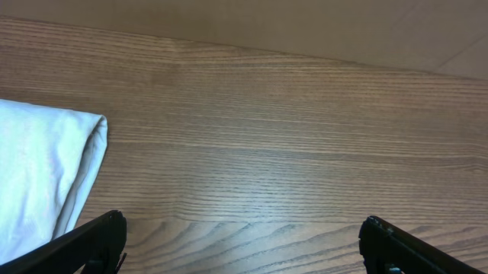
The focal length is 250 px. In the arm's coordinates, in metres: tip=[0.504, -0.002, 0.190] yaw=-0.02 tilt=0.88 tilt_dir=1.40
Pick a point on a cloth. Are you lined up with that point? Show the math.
Cloth: pixel (53, 138)
Where the gripper would land if lowered vertically: (210, 238)
Gap right in the image ≈ -0.158 m
Gap up in the image ≈ 0.084 m
Image right, in the arm's axes = (cos(yaw), sin(yaw)) = (cos(-0.02), sin(-0.02)) = (1.000, -0.020)
Image up, in the arm's axes = (-sin(yaw), cos(yaw)) = (0.020, 1.000)
Move = gap right × image right + gap up × image up = -0.158 × (1.000, -0.020) + 0.084 × (0.020, 1.000) = (-0.156, 0.087) m
New position = tip + move = (0.504, -0.002) + (-0.156, 0.087) = (0.348, 0.085) m
Distance to move = √((-0.156)² + 0.087²) = 0.179 m
Lined up (within 0.02 m)? 0.179 ≥ 0.02, so no
